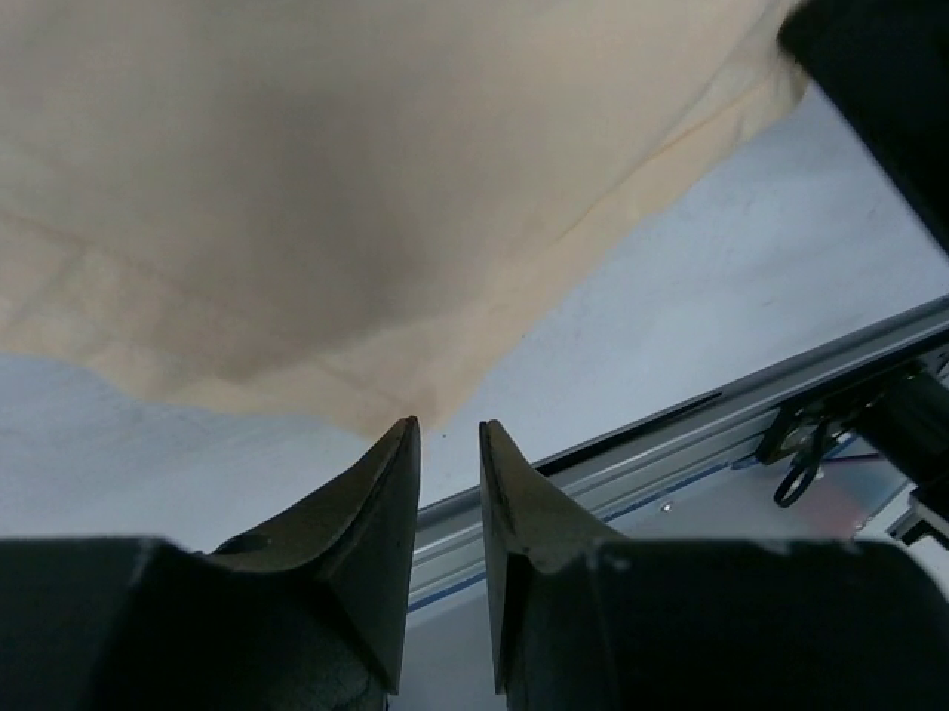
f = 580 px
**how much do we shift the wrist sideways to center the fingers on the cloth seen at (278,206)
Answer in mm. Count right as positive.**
-41

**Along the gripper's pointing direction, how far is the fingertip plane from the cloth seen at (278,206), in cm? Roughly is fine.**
3

